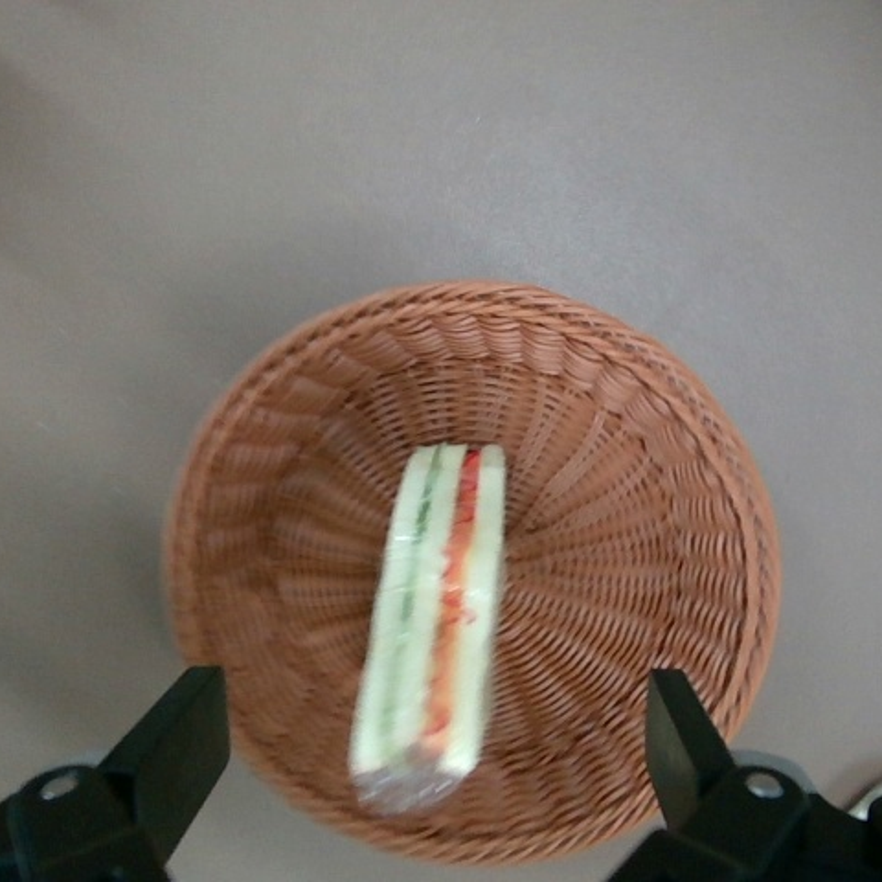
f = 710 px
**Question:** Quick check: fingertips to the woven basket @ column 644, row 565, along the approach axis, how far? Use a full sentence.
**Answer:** Projected onto the approach axis, the distance from the fingertips to the woven basket @ column 644, row 565 comes to 202 millimeters.

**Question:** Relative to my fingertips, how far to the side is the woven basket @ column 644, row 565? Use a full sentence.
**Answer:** The lateral offset of the woven basket @ column 644, row 565 from the gripper fingertips is 90 millimeters to the right.

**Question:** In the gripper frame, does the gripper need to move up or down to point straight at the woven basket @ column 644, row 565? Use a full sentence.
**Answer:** To aim directly at the woven basket @ column 644, row 565, the end effector must shift, in its own frame, down.

